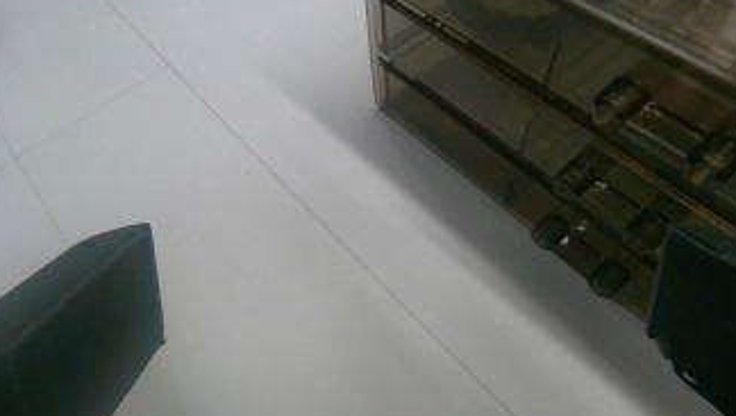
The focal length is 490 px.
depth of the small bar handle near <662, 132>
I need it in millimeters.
The depth is 120 millimeters.
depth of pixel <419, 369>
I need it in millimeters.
The depth is 179 millimeters.
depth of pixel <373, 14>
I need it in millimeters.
The depth is 194 millimeters.
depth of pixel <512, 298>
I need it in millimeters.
The depth is 189 millimeters.
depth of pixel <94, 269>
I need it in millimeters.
The depth is 71 millimeters.
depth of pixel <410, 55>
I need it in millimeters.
The depth is 194 millimeters.
